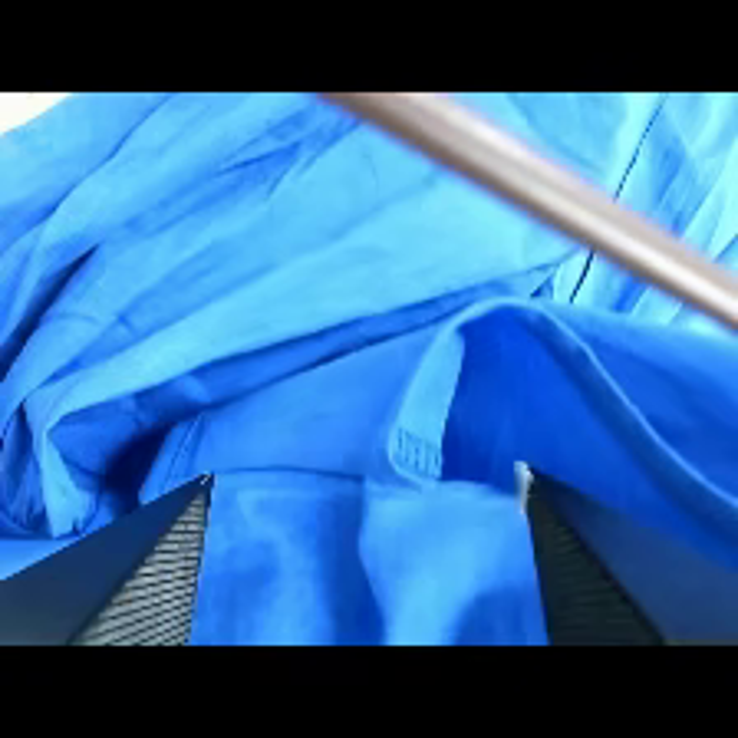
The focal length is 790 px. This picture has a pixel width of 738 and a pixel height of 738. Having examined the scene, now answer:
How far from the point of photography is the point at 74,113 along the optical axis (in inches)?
8.31

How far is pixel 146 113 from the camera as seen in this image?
0.221 metres

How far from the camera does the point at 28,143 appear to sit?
0.206 m

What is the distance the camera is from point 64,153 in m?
0.212

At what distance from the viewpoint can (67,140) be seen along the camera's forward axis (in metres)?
0.211

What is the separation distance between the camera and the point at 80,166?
215 mm
